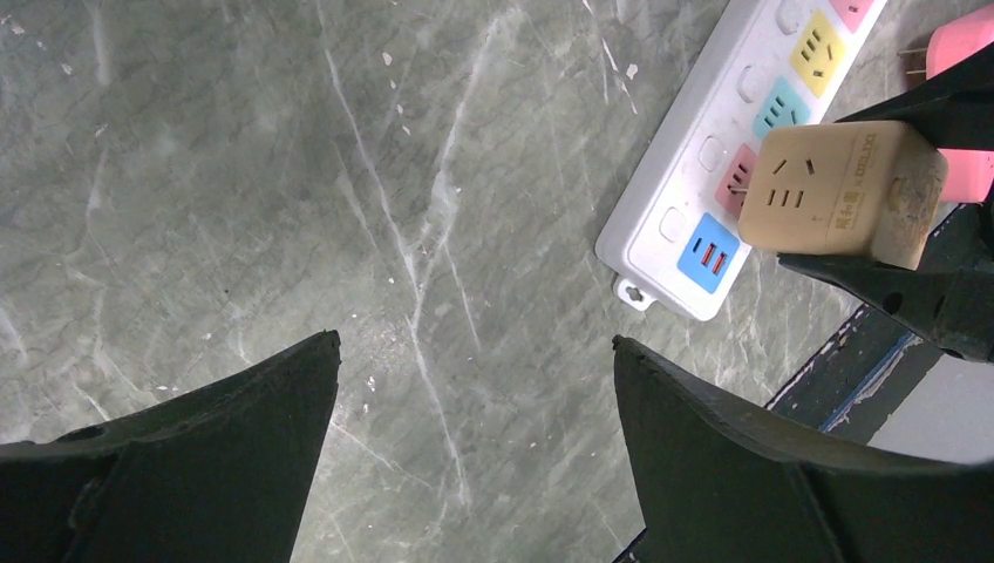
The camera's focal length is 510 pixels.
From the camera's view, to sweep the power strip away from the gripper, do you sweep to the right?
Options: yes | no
yes
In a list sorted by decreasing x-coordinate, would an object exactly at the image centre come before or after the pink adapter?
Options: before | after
after
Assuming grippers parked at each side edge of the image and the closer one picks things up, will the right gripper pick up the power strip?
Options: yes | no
yes
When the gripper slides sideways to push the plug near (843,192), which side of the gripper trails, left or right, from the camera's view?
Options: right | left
left
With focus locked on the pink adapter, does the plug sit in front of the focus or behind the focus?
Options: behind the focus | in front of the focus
in front of the focus
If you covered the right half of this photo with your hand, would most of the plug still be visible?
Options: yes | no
no
